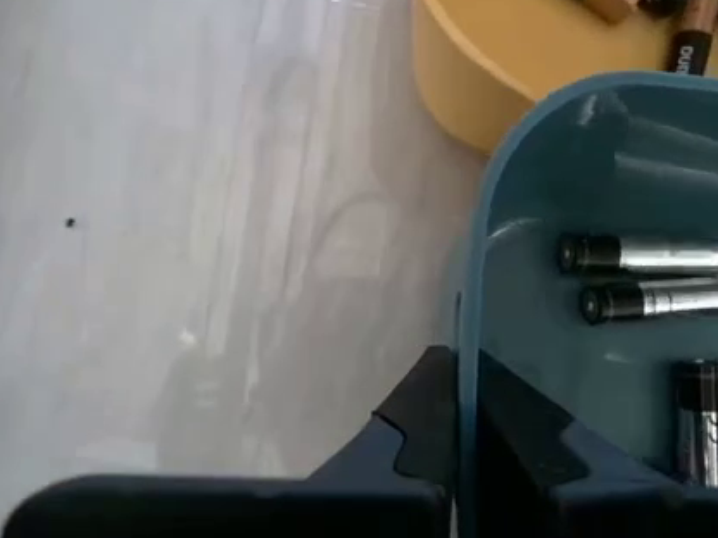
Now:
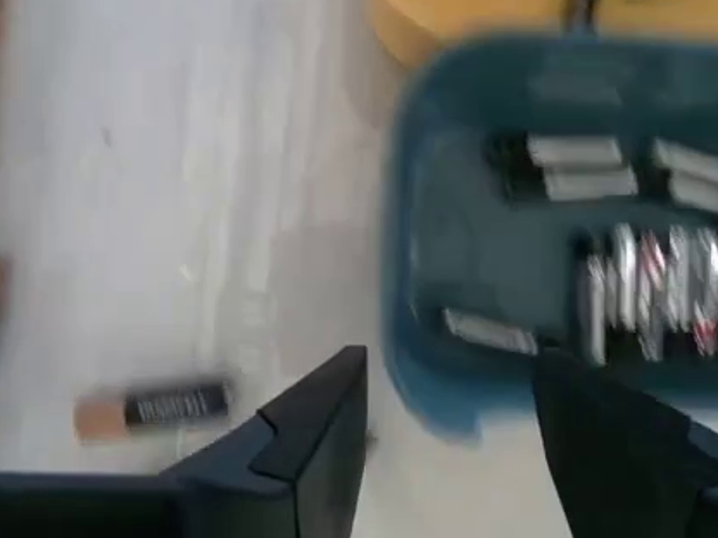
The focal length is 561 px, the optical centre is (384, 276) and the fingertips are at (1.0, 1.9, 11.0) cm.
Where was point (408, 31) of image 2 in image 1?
[477, 91]
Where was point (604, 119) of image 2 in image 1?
[706, 221]
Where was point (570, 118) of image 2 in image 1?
[662, 216]
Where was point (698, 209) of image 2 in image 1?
out of view
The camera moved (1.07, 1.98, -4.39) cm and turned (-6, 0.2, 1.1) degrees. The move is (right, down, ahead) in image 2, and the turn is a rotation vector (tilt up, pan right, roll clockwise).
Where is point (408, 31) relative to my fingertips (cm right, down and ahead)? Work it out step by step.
Same point in image 1: (477, 91)
Lens distortion: small
Without the rotation = (477, 91) rotated by (6, -0.2, -1.1) degrees = (475, 22)
Disparity in x = 475 - 408 = 67 px
Pixels from centre = 475 - 384 = 91 px
Depth = (focal length * move right - pixels from centre * move ahead) / disparity = (561 * 1.07 - 91 * (-4.39)) / 67 = (600.27 - (-399.49)) / 67 = 999.76 / 67 = 14.9 cm
Right of the camera = (x - centre x) * depth / focal length = (408 - 384) * 14.9 / 561 = 0.6 cm
Down from the camera = (y - centre y) * depth / focal length = (31 - 276) * 14.9 / 561 = -6.5 cm
From the fingertips = (right, down, depth) - fingertips = (0.6, -6.5, 14.9) - (1.0, 1.9, 11.0) = (-0.4, -8.4, 3.9) cm
If I closed now, would that point be between the fingertips? no
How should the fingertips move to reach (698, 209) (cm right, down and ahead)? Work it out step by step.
Same point in image 1: out of view, so can't triangulate
Estimated depth: about 19.2 cm
Right of the camera = (x - centre x) * depth / focal length = (698 - 384) * 19.2 / 561 = 10.7 cm
Down from the camera = (y - centre y) * depth / focal length = (209 - 276) * 19.2 / 561 = -2.3 cm
From the fingertips = (right, down, depth) - fingertips = (10.7, -2.3, 19.2) - (1.0, 1.9, 11.0) = (9.7, -4.2, 8.2) cm
If I closed now, would that point be between the fingertips? no
